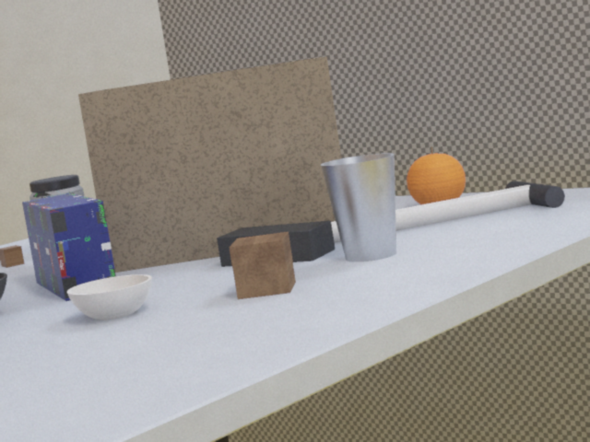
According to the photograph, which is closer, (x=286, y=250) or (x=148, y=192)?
(x=286, y=250)

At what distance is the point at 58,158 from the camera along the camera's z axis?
485.8 cm

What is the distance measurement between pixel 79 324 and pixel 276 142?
386mm

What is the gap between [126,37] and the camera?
4.844 metres

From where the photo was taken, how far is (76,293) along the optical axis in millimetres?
1202

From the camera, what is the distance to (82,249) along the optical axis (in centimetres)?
131.6

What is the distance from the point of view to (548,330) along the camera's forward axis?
1787 mm

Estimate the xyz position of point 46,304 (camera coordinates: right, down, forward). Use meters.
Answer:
(-0.272, 0.091, 1.316)

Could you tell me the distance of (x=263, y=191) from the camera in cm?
145.7

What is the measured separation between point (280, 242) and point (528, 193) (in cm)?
44.5

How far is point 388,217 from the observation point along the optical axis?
4.202ft

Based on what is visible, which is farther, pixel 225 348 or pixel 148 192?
pixel 148 192

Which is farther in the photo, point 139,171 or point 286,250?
point 139,171

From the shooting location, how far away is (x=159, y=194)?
145.3 cm

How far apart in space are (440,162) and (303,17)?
508mm

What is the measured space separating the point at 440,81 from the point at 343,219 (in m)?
0.607

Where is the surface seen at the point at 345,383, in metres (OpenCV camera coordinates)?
(0.087, 0.281, 2.076)
